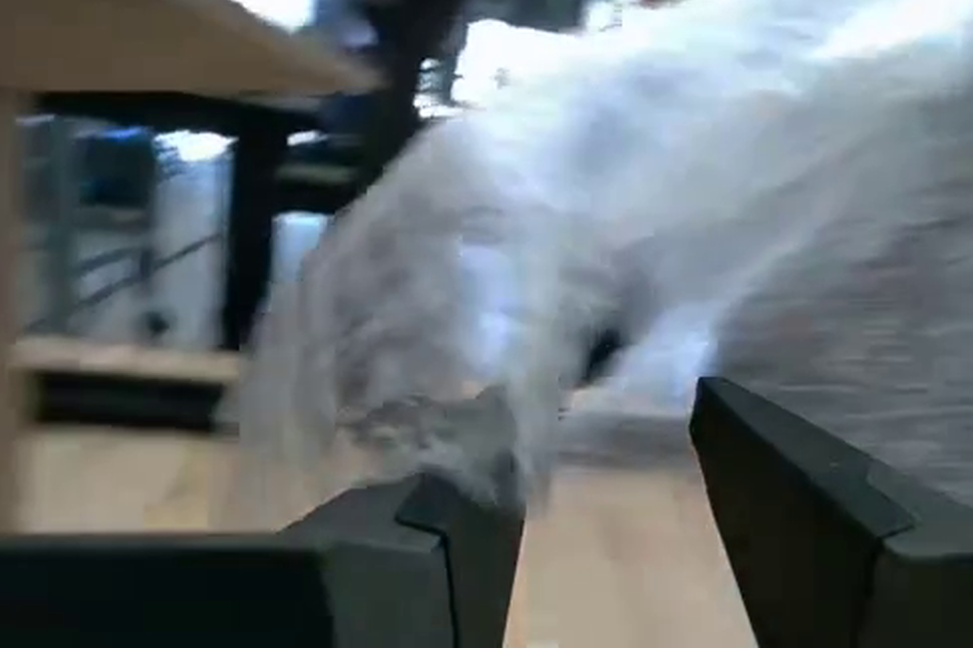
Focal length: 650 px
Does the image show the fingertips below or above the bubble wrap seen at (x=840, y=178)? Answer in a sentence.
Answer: In the image, the fingertips are below the bubble wrap seen at (x=840, y=178).
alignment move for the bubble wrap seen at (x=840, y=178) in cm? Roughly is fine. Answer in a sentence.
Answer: Aiming the tool tip at the bubble wrap seen at (x=840, y=178) without moving forward requires 4 cm right and 3 cm up.
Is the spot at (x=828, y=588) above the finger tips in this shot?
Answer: No.
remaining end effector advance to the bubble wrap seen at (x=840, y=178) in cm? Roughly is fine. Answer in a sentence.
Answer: Moving straight along its axis, the tool tip reaches the level of the bubble wrap seen at (x=840, y=178) after 3 cm.
